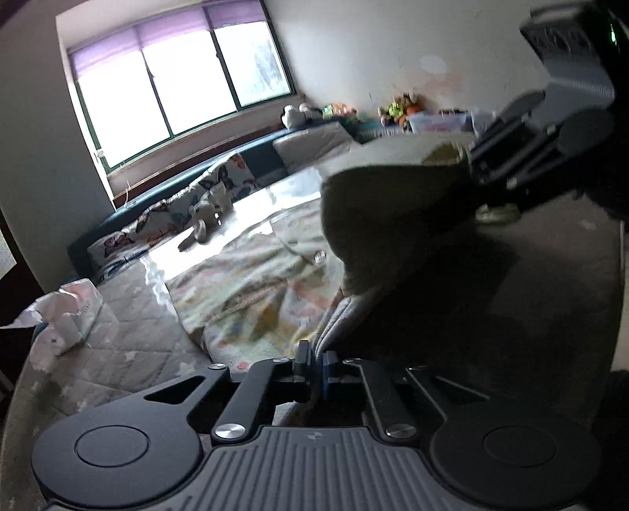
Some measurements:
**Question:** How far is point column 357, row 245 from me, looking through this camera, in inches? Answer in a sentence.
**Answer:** From the lens, point column 357, row 245 is about 6.6 in away.

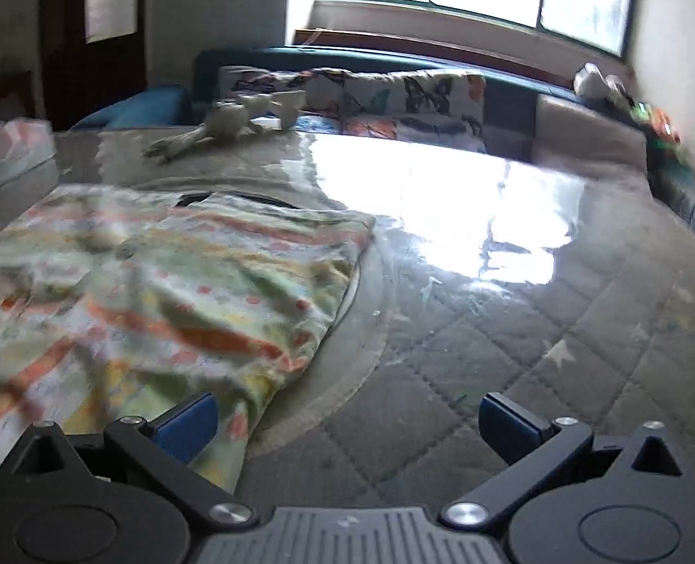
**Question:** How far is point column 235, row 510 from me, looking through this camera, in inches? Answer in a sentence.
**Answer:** From the lens, point column 235, row 510 is about 2.2 in away.

